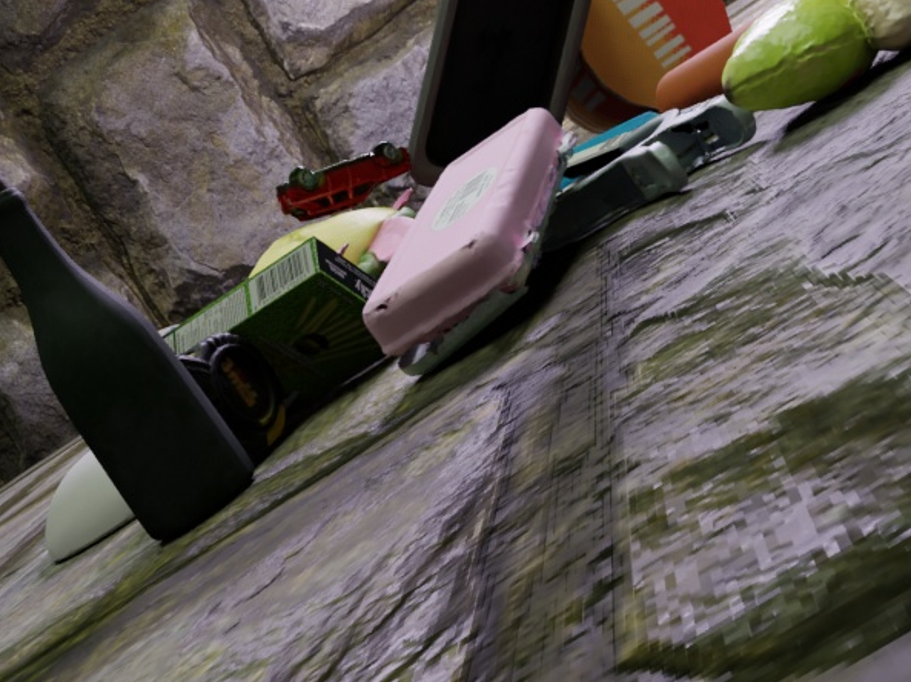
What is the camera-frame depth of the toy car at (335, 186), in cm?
92.0
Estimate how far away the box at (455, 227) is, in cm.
66.8
